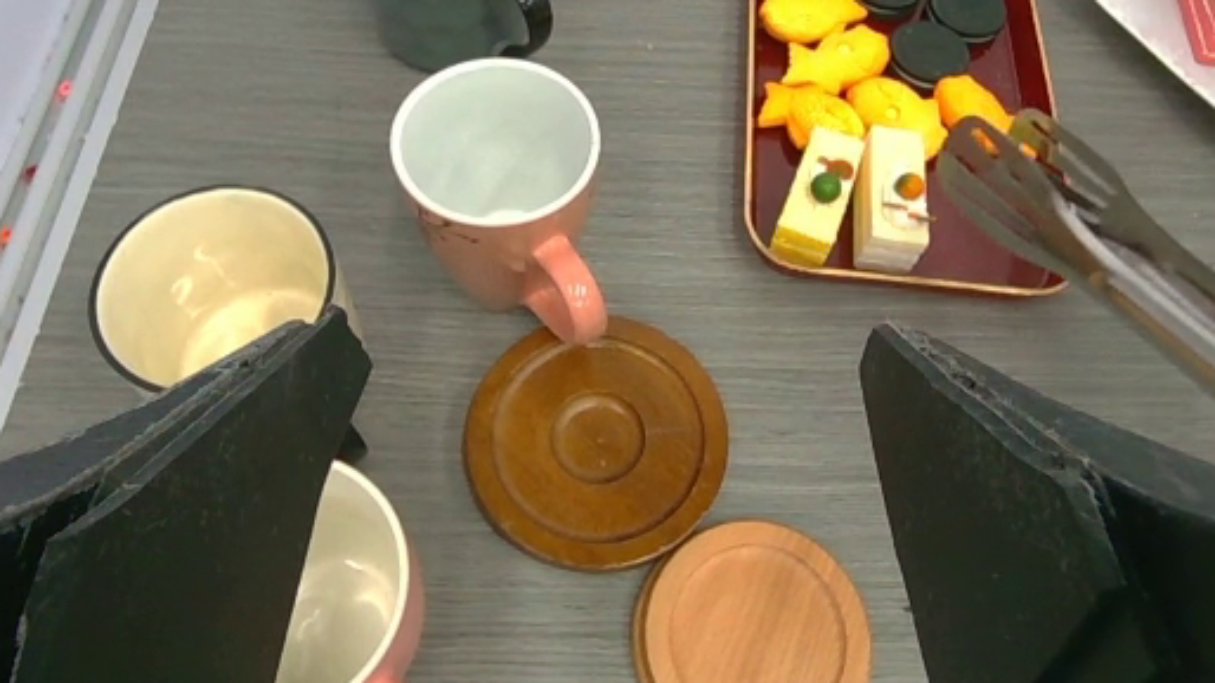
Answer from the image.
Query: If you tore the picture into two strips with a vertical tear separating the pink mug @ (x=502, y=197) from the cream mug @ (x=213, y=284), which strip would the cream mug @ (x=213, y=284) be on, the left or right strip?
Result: left
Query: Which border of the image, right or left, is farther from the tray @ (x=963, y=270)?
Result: left
